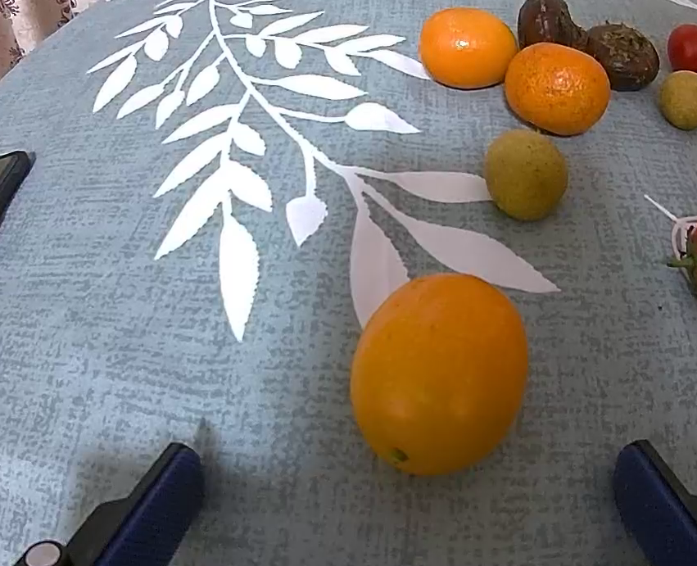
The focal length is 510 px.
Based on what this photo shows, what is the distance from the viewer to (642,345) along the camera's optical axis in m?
0.118

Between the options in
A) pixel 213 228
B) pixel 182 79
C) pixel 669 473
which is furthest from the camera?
pixel 182 79

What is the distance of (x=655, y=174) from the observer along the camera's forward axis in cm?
15.8

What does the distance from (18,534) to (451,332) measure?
125mm

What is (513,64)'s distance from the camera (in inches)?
6.60

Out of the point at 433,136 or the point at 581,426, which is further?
the point at 433,136

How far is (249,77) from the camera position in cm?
22.6

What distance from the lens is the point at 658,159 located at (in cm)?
16.3

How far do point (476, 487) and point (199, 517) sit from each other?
0.209 ft

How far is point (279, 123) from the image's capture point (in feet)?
0.644

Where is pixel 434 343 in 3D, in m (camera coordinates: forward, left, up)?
(0.092, -0.016, -0.011)

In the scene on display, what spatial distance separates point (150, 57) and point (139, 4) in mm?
120

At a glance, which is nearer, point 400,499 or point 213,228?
point 400,499

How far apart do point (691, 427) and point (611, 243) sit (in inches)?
2.48

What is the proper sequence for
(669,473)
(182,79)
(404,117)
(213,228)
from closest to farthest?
(669,473) → (213,228) → (404,117) → (182,79)

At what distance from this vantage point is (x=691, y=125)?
169 millimetres

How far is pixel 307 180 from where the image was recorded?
17.1cm

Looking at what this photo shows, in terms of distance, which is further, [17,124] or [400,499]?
[17,124]

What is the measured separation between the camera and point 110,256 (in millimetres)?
160

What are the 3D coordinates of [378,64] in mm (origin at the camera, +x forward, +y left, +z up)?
(217, -12, 101)

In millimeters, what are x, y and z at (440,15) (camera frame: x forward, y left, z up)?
(188, -36, 113)

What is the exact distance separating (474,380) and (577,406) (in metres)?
0.040
